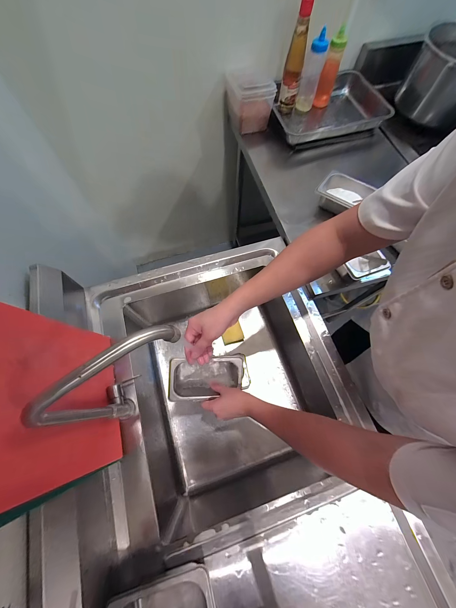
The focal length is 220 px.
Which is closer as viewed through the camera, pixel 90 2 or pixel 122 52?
pixel 90 2

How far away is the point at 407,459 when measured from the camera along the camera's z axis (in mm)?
257

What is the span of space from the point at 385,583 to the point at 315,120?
128.3 cm

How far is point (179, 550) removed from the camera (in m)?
0.403

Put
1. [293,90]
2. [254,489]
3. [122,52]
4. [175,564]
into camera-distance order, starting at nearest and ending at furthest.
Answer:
[175,564]
[254,489]
[122,52]
[293,90]

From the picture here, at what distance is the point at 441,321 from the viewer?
260 mm

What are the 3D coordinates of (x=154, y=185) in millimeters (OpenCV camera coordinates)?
(-337, -539, 1025)

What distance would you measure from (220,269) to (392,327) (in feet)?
1.354

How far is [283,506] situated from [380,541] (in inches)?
7.30

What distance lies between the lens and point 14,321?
0.333 m

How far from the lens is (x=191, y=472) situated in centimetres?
62.6

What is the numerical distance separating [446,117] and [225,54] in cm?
76.3

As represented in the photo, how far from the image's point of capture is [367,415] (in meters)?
0.490

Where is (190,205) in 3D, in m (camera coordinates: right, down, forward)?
(-0.195, -0.512, 1.171)

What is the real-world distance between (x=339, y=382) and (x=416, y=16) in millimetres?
1206

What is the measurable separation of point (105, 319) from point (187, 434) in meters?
0.406

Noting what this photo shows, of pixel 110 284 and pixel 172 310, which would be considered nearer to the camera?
pixel 110 284

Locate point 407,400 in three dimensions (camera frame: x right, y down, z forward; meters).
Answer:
(0.233, 0.125, 0.292)

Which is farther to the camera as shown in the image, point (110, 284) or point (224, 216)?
point (224, 216)

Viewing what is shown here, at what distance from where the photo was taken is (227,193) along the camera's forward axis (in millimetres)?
1158

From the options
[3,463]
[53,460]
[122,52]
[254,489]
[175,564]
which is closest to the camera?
[3,463]

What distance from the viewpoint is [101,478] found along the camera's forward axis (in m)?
0.426

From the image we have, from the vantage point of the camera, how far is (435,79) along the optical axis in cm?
70.0
